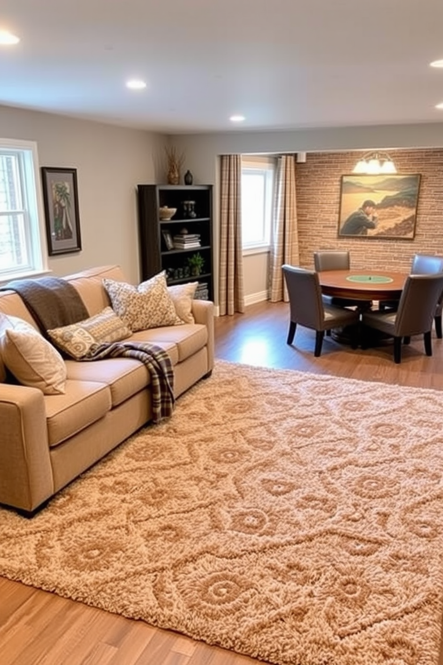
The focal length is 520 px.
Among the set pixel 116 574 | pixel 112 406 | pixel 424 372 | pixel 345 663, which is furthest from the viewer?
pixel 424 372

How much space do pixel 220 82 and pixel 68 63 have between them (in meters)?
0.96

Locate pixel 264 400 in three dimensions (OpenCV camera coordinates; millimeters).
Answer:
(324, 517, 3920)

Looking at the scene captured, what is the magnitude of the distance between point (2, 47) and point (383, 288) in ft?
12.6

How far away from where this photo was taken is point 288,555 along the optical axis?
2217 millimetres

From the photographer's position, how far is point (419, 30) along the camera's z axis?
7.38ft

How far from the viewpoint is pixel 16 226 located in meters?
4.60

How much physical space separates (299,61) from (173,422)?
7.63 ft

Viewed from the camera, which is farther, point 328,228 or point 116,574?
point 328,228

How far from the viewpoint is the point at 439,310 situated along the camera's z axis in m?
5.50

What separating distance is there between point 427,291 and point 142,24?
3499 millimetres

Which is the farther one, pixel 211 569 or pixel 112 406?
pixel 112 406

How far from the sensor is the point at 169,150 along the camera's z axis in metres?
6.52

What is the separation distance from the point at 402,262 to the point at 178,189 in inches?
138

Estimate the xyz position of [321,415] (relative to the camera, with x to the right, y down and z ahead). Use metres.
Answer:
(0.71, 0.59, 3.65)

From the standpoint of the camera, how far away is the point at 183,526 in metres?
2.42

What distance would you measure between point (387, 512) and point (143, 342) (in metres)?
1.96

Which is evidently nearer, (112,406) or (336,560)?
(336,560)

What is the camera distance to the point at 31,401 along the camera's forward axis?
2357 millimetres

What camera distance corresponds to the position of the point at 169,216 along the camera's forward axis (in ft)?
19.9

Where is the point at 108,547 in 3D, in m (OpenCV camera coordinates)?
(-0.50, 0.95, 2.28)

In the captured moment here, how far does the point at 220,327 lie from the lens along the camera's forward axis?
20.7 feet

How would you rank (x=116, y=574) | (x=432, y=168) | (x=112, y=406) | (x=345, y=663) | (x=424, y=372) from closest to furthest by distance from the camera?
1. (x=345, y=663)
2. (x=116, y=574)
3. (x=112, y=406)
4. (x=424, y=372)
5. (x=432, y=168)
